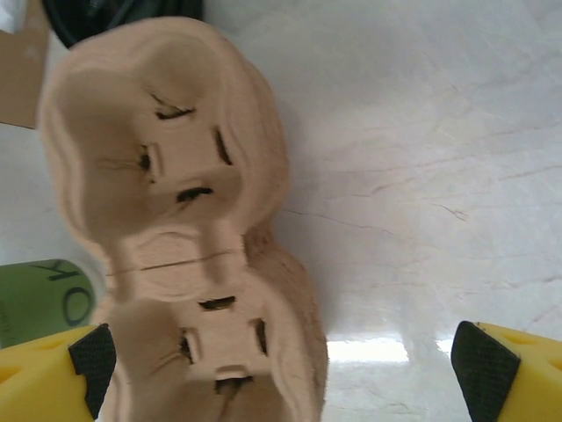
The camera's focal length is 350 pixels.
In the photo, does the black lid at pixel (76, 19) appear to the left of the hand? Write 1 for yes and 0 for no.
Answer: 1
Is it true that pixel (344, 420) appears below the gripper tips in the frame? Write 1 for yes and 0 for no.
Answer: 1.
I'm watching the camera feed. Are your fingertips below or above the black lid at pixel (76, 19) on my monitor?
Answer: The fingertips appear below the black lid at pixel (76, 19) in the image.
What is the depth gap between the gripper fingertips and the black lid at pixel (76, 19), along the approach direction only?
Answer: Something like 176 mm.
